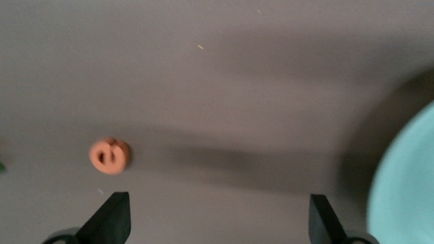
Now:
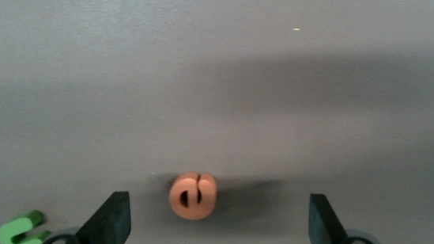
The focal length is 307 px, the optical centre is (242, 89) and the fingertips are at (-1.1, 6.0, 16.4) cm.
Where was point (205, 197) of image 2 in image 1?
[117, 159]
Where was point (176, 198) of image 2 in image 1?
[95, 154]
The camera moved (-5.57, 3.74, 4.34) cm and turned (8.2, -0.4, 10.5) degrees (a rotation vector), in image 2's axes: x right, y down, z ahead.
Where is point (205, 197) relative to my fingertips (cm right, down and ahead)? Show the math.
Match in image 1: (117, 159)
Lens distortion: small
With the camera's turn undone = (117, 159) rotated by (-8.2, 0.4, -10.5) degrees = (133, 230)
Disparity in x = 133 - 205 = -72 px
Pixels from centre = 133 - 242 = -109 px
Depth = (focal length * move right - pixels from centre * move ahead) / disparity = (307 * (-5.57) - (-109) * 4.34) / (-72) = (-1709.99 - (-473.06)) / (-72) = -1236.93 / (-72) = 17.2 cm
Right of the camera = (x - centre x) * depth / focal length = (205 - 242) * 17.2 / 307 = -2.1 cm
Down from the camera = (y - centre y) * depth / focal length = (197 - 89) * 17.2 / 307 = 6.1 cm
From the fingertips = (right, down, depth) - fingertips = (-2.1, 6.1, 17.2) - (-1.1, 6.0, 16.4) = (-1.0, 0.1, 0.8) cm
If I closed now, would that point be between the fingertips? maybe
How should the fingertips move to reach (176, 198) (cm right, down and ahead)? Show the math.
Match in image 1: (95, 154)
Lens distortion: small
With the camera's turn undone = (95, 154) rotated by (-8.2, 0.4, -10.5) degrees = (110, 228)
Disparity in x = 110 - 176 = -66 px
Pixels from centre = 110 - 242 = -132 px
Depth = (focal length * move right - pixels from centre * move ahead) / disparity = (307 * (-5.57) - (-132) * 4.34) / (-66) = (-1709.99 - (-572.88)) / (-66) = -1137.11 / (-66) = 17.2 cm
Right of the camera = (x - centre x) * depth / focal length = (176 - 242) * 17.2 / 307 = -3.7 cm
Down from the camera = (y - centre y) * depth / focal length = (198 - 89) * 17.2 / 307 = 6.1 cm
From the fingertips = (right, down, depth) - fingertips = (-3.7, 6.1, 17.2) - (-1.1, 6.0, 16.4) = (-2.6, 0.1, 0.8) cm
If I closed now, would that point be between the fingertips? maybe
